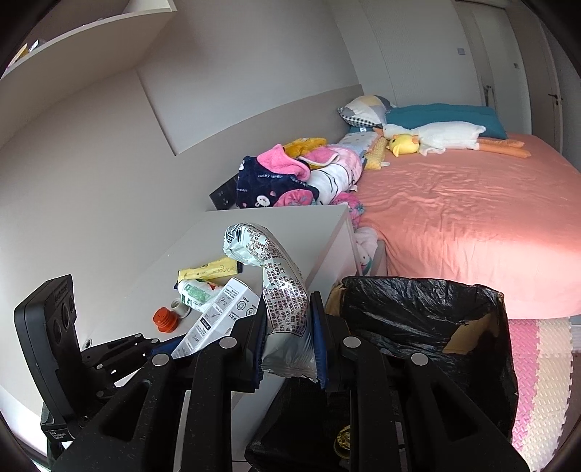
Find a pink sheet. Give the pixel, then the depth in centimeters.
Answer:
[465, 203], 70.6 centimeters

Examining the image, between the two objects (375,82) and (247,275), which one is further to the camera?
(375,82)

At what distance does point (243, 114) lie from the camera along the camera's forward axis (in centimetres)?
83.0

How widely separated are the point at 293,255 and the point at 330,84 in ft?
5.732

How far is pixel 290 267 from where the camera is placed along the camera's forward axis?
120 millimetres

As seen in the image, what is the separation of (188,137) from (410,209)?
860 millimetres

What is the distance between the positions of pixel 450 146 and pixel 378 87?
161.7 centimetres

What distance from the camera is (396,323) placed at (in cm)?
39.7

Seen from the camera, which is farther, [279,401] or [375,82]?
[375,82]

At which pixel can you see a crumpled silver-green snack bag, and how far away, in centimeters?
[283, 287], 10.9 centimeters

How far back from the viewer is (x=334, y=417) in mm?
349

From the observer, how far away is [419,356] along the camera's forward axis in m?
0.062

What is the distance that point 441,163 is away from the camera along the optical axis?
0.998 m

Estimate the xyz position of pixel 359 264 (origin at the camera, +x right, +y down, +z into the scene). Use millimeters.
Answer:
(168, 69, 524)

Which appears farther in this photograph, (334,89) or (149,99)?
(334,89)

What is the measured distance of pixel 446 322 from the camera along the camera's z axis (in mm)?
321

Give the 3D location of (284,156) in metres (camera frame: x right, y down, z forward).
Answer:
(-0.019, -0.246, 0.665)

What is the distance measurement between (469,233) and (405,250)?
0.258m

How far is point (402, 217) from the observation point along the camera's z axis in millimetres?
778
